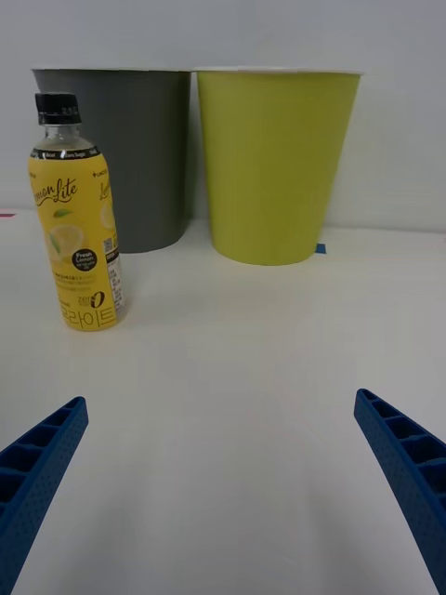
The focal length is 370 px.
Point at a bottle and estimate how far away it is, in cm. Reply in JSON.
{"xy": [79, 223], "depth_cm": 30.0}
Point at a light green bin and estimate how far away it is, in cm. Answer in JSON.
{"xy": [273, 167], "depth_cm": 41.9}
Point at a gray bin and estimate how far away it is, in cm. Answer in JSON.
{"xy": [138, 158], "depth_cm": 45.0}
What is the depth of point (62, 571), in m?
0.183
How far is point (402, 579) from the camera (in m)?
0.182
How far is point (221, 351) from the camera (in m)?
0.336
